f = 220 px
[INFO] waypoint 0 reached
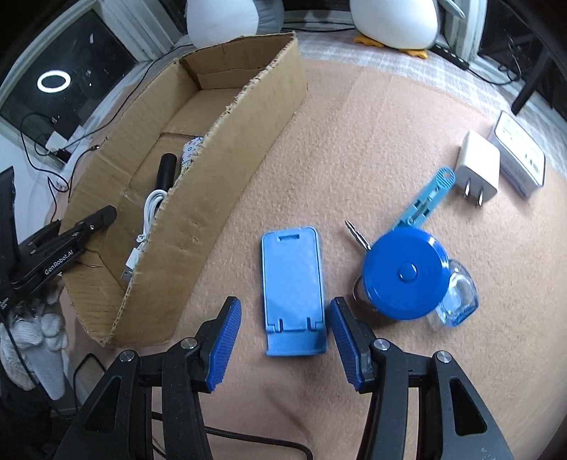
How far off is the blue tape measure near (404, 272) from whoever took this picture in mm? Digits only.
99
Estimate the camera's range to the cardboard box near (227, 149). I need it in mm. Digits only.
111
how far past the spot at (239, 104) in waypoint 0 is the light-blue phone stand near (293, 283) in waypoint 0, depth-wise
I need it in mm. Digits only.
30
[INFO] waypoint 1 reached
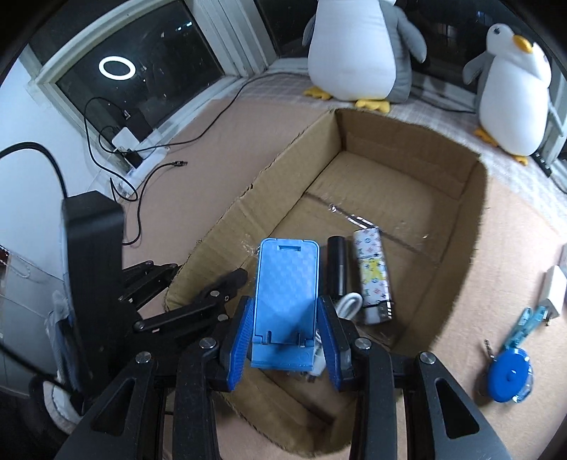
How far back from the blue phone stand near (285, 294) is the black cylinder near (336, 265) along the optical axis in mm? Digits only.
52
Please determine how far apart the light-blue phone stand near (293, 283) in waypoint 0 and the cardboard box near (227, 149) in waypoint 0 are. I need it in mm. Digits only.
87
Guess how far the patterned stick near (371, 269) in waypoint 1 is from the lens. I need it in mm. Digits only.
164
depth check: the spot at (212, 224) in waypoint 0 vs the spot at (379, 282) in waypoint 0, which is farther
spot at (212, 224) in waypoint 0
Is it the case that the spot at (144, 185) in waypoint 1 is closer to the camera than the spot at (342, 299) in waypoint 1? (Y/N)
N
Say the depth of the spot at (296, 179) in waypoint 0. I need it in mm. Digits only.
151
